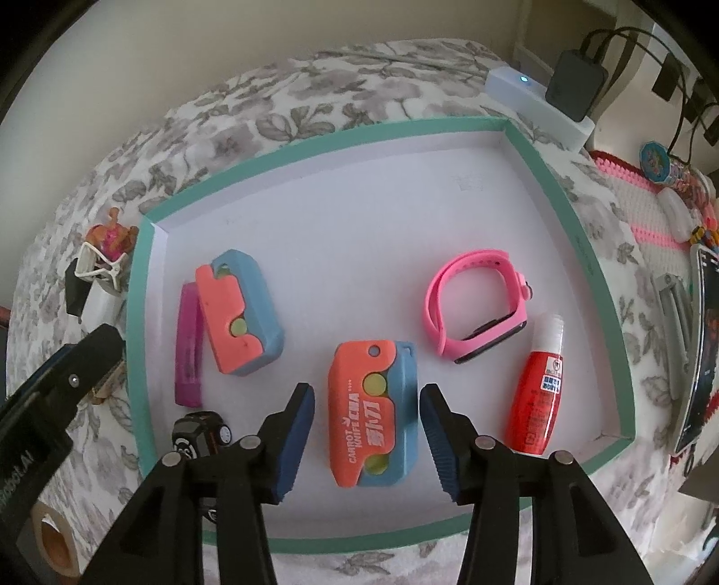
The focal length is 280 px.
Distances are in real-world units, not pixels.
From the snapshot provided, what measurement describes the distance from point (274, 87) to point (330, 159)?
18.1cm

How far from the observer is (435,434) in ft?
0.300

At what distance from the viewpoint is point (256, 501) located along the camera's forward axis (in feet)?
0.178

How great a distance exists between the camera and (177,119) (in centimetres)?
23.9

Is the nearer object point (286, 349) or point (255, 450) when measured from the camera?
point (255, 450)

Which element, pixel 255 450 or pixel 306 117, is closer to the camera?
pixel 255 450

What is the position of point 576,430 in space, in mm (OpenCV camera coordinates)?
(126, 67, 118)

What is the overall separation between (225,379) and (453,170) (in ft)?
0.655

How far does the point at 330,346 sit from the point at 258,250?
0.079 metres

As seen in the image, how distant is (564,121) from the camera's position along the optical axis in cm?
15.0

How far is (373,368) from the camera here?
119mm

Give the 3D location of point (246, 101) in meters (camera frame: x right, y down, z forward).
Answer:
(-0.134, -0.243, 0.220)

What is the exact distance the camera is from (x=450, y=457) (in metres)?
0.073

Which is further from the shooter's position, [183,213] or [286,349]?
[183,213]

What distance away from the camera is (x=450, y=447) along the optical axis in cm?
7.4

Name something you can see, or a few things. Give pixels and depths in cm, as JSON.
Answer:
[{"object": "black car", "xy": [202, 434], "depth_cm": 11.9}, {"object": "orange-and-blue knife toy", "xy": [375, 412], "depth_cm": 11.4}, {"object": "pink watch", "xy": [477, 306], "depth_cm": 14.2}, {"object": "tray", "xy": [135, 315], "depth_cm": 14.0}, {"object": "purple lighter", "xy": [189, 342], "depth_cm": 14.6}, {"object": "glue bottle", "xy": [537, 392], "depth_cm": 11.0}]

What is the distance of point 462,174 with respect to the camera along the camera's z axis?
16.4 centimetres

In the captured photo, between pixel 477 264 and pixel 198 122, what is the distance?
340mm
